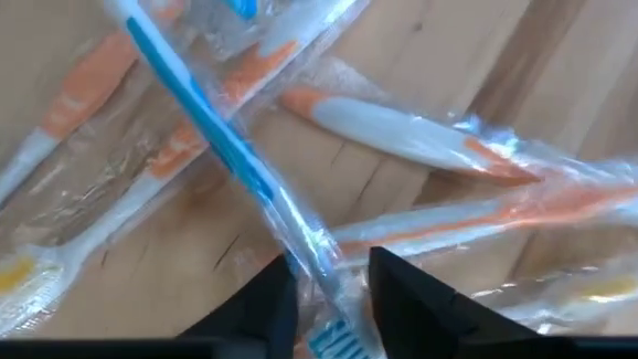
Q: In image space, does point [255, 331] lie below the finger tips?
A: Yes.
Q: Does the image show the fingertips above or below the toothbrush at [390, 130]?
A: Below.
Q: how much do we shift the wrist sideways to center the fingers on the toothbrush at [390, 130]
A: Right by 0.018 m.
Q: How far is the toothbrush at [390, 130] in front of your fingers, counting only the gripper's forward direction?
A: 0.023 m.
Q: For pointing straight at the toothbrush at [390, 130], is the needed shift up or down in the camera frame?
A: Up.
